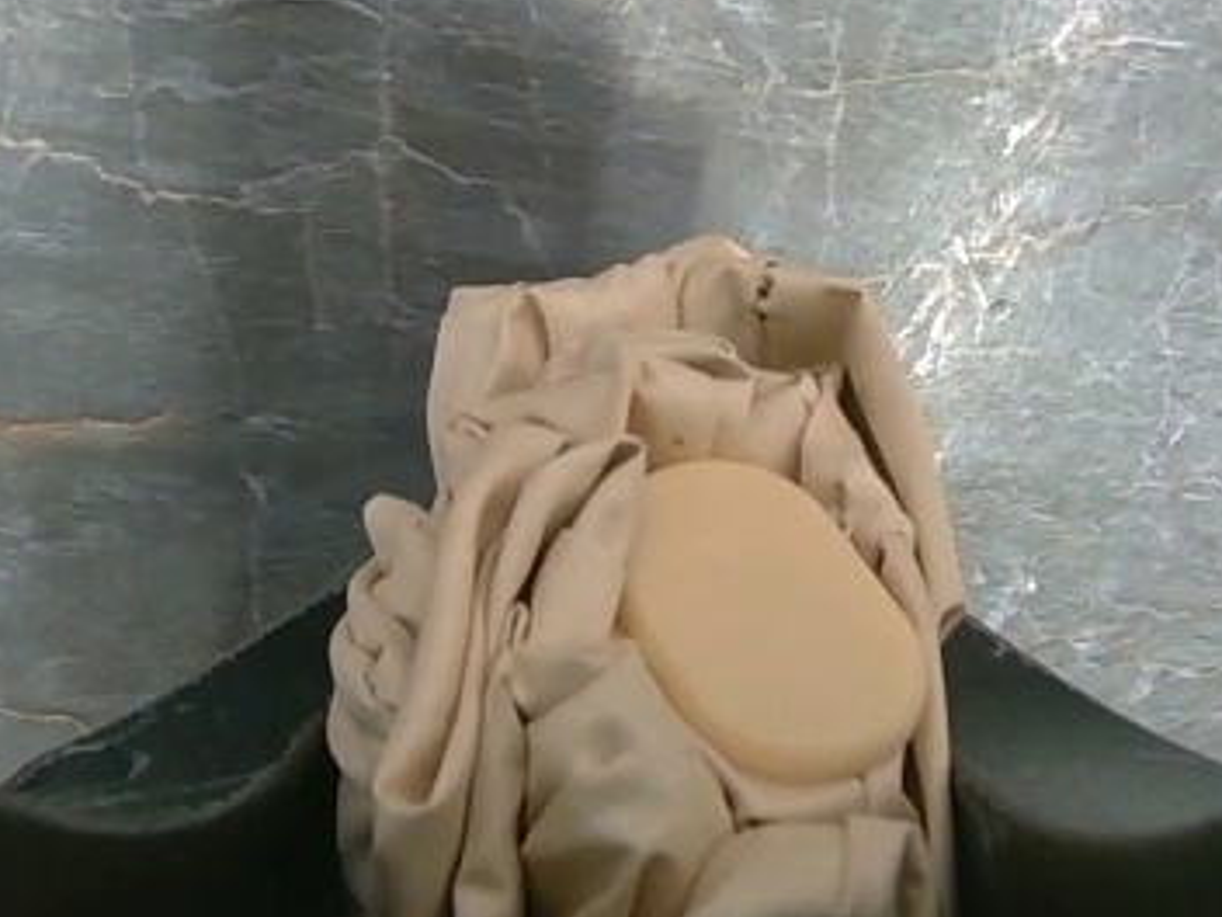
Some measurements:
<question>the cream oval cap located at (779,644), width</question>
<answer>about 24 millimeters</answer>
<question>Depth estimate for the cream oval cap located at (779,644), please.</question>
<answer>about 87 millimeters</answer>
